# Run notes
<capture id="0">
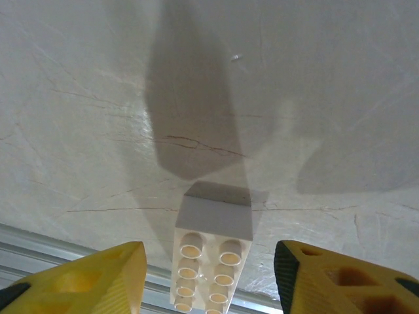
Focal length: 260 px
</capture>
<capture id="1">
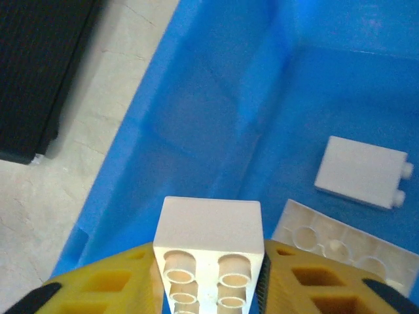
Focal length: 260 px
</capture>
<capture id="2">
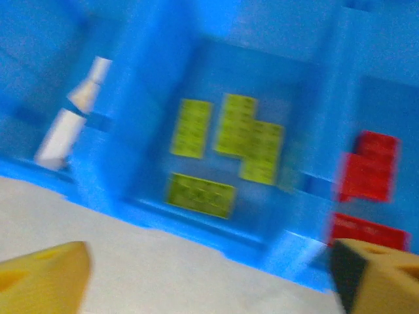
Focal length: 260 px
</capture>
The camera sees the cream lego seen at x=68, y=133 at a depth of 27 cm.
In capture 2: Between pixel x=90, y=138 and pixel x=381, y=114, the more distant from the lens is pixel x=381, y=114.
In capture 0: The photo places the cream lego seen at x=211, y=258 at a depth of 11 cm.
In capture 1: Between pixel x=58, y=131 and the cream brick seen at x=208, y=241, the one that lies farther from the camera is pixel x=58, y=131.
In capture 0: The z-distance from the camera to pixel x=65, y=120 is 10 cm.
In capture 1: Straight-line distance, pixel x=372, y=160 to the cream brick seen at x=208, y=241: 11 cm.
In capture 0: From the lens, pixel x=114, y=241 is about 15 cm away.
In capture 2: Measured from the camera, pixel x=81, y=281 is 9 cm away.
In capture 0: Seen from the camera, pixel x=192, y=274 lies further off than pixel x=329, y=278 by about 4 cm.
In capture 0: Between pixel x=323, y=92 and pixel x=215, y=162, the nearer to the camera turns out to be pixel x=323, y=92.
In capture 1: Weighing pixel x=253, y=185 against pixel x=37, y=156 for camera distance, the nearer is pixel x=253, y=185.
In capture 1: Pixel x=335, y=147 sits 15 cm from the camera.
